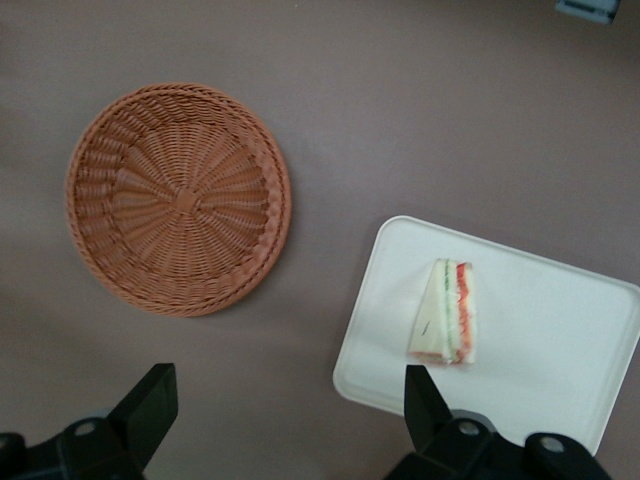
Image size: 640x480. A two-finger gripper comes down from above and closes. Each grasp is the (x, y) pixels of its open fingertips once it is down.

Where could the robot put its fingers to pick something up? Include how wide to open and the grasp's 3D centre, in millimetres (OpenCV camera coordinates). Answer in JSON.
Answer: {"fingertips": [[434, 316], [477, 315]], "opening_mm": 58, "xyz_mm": [181, 96, 526]}

